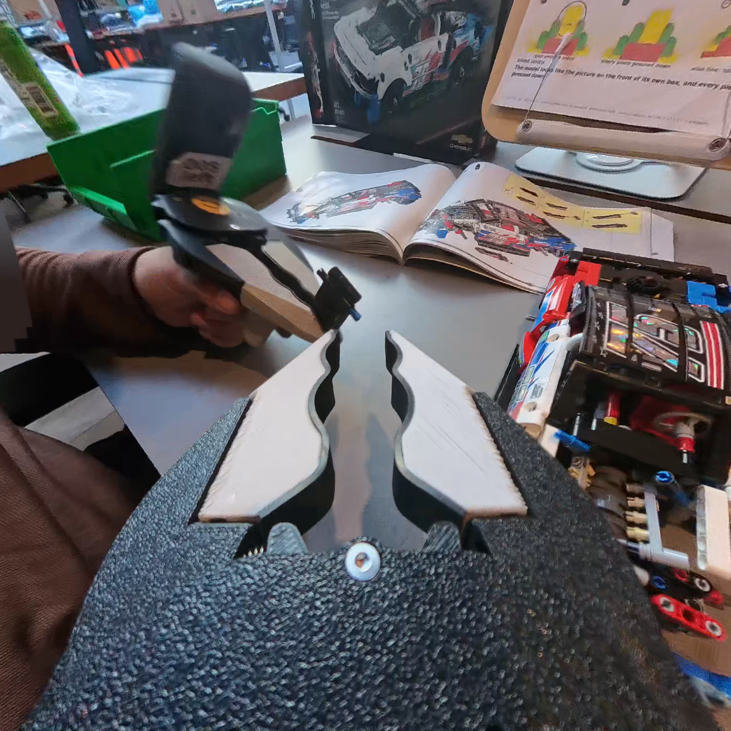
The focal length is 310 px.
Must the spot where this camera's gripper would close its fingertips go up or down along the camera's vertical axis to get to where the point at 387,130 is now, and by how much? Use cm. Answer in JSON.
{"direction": "up", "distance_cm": 46.8}

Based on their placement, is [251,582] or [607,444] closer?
[251,582]

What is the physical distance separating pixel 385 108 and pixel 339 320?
2.077 ft

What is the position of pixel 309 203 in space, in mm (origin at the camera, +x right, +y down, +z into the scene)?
(-83, -241, 458)

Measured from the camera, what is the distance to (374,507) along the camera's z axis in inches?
7.92

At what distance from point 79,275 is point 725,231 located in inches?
25.94

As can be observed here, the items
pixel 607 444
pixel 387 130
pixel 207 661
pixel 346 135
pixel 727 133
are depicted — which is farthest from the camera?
pixel 346 135

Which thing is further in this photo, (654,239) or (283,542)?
(654,239)

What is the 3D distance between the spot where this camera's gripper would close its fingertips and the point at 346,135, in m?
0.72

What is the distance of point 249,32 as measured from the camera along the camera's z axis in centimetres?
259.1

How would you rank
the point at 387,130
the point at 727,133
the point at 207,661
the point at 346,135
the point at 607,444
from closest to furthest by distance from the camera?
the point at 207,661
the point at 607,444
the point at 727,133
the point at 387,130
the point at 346,135

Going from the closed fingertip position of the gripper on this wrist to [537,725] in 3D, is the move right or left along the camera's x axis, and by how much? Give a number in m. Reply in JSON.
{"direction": "right", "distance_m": 0.021}

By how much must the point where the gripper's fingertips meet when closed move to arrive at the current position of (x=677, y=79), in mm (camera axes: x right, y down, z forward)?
(330, -289, 171)

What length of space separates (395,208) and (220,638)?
0.41 m

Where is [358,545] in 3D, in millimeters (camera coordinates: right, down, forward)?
(-1, 33, 56)

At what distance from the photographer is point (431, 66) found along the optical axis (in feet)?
1.65

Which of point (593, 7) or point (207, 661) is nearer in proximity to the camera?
point (207, 661)

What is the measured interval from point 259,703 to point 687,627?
0.644 ft

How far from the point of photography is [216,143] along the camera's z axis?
0.21m

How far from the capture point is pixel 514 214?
0.37m

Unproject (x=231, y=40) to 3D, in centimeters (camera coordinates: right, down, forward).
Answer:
(-115.9, -281.0, 264.9)

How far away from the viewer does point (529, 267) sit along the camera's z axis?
1.087ft

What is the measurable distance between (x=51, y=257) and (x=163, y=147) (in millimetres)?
178

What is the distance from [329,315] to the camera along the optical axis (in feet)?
0.63

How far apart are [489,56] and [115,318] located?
591 mm

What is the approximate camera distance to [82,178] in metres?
0.49

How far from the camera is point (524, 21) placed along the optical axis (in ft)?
1.24
